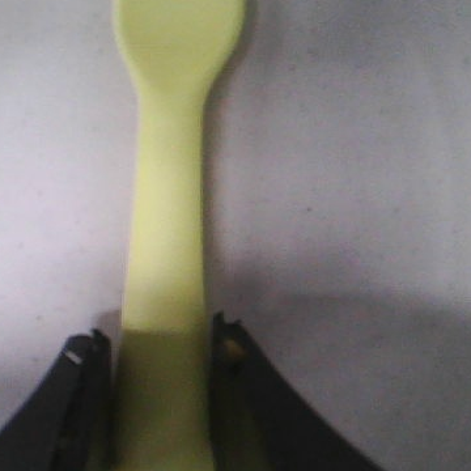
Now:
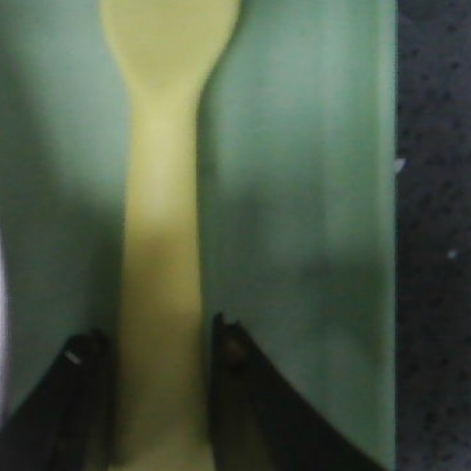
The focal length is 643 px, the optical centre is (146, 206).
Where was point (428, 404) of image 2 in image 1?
out of view
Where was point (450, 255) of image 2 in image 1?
out of view
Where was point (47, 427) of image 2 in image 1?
on the gripper
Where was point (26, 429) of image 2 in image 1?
on the gripper
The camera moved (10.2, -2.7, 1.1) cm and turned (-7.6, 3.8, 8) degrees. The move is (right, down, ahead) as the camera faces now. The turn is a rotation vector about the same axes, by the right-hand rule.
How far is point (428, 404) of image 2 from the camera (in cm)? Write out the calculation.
Same point in image 1: out of view, so can't triangulate
Estimated depth ≈ 13.6 cm
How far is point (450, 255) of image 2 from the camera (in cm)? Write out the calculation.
Same point in image 1: out of view, so can't triangulate
Estimated depth ≈ 13.2 cm
